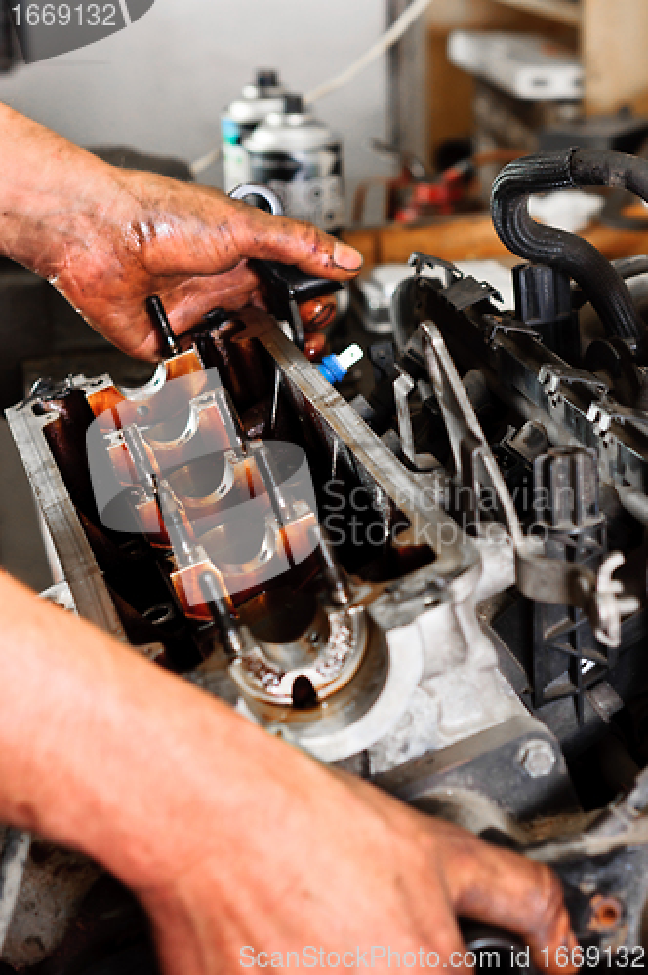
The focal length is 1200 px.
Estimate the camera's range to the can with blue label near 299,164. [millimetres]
930 millimetres from the camera.

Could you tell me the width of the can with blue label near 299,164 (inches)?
I'd estimate 3.0 inches.

